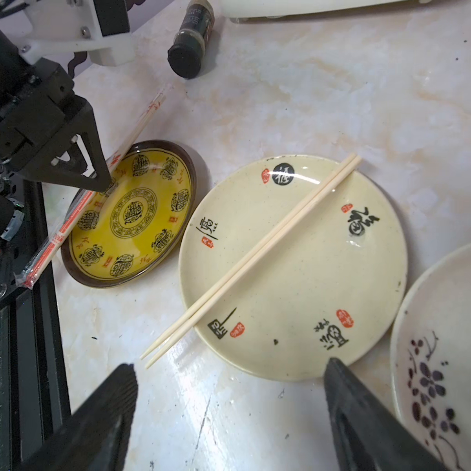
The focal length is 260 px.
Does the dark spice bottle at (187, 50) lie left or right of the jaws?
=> Left
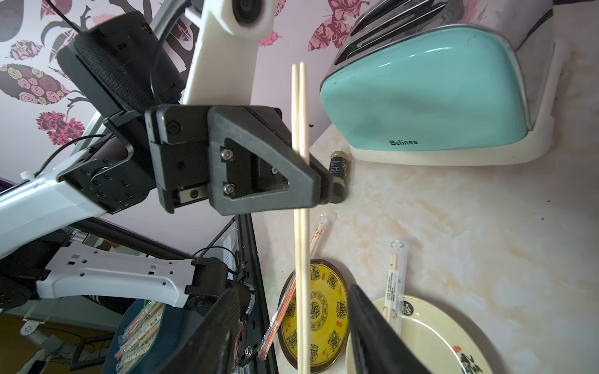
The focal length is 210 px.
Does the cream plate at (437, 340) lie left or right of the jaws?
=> Right
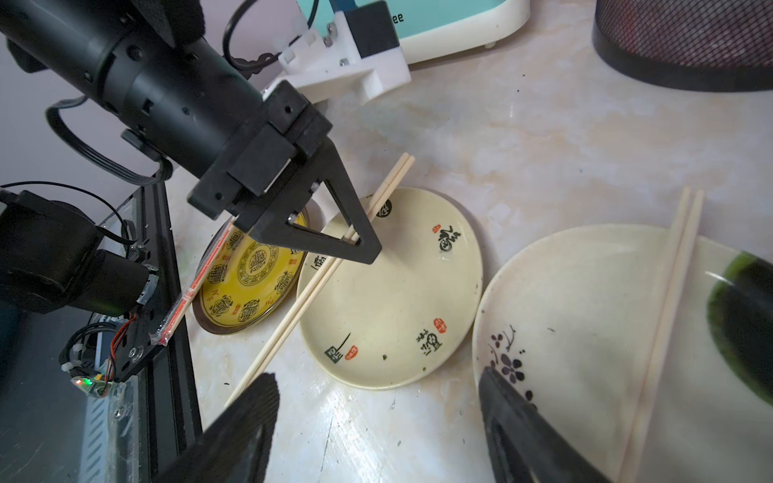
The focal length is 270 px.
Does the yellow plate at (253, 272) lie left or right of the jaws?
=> Left
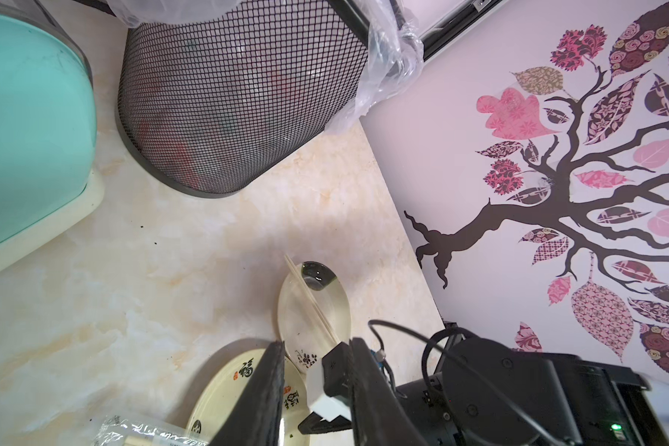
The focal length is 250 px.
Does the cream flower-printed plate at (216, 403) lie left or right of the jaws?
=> Left
